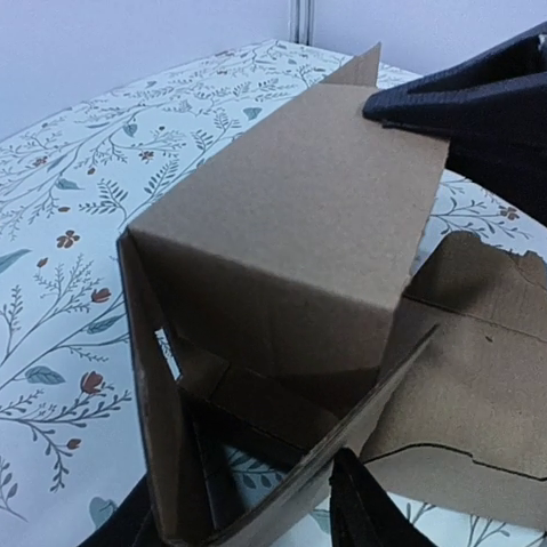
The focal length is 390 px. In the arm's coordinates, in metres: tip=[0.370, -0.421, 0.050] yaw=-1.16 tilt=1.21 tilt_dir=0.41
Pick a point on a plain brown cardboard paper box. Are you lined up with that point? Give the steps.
Plain brown cardboard paper box: at (268, 265)
Where the gripper would land if lowered vertically: (258, 501)
Gap right in the picture ≈ 0.002 m
Gap up in the picture ≈ 0.022 m
Picture right, in the arm's axes = (cos(yaw), sin(yaw)) = (cos(-1.16), sin(-1.16)) = (0.399, -0.917)
Picture up, in the arm's axes = (-sin(yaw), cos(yaw)) = (0.917, 0.399)
Move = gap right × picture right + gap up × picture up = 0.002 × (0.399, -0.917) + 0.022 × (0.917, 0.399) = (0.021, 0.007) m
New position = tip + move = (0.370, -0.421) + (0.021, 0.007) = (0.391, -0.414) m
Length of the move = √(0.021² + 0.007²) = 0.022 m
Lined up (within 0.02 m)? 0.022 ≥ 0.02, so no
